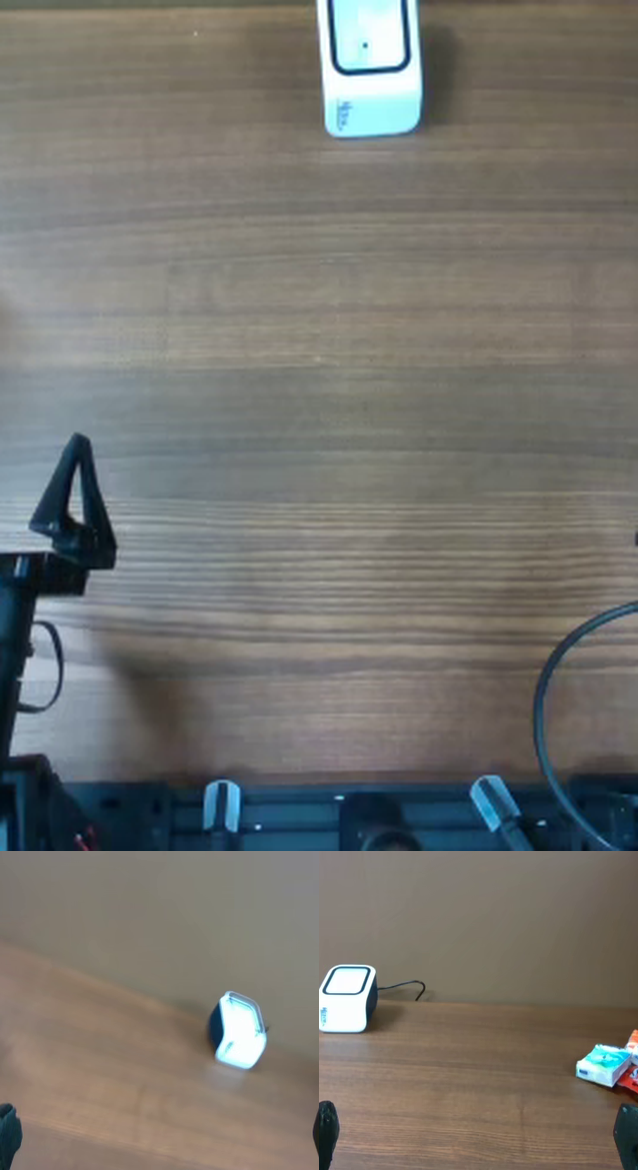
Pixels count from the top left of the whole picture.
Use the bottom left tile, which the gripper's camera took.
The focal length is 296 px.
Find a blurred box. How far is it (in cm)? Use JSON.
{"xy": [240, 1030], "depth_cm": 54.9}
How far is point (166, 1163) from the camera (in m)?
0.31
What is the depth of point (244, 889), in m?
0.56
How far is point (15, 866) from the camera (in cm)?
51.7
